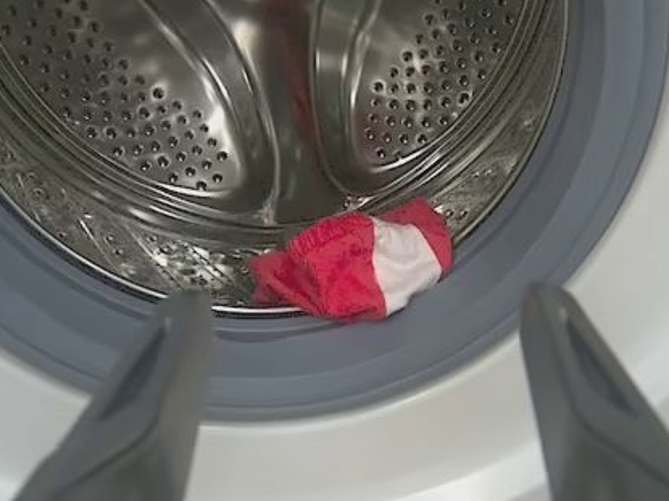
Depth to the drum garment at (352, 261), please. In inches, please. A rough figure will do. approx. 17 inches
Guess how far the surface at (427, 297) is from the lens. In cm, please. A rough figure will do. approx. 41 centimeters
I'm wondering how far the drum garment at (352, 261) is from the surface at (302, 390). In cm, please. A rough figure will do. approx. 8 centimeters
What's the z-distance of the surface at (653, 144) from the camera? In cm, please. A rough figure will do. approx. 34 centimeters
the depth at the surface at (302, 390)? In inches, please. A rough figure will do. approx. 15 inches
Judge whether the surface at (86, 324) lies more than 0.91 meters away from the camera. no
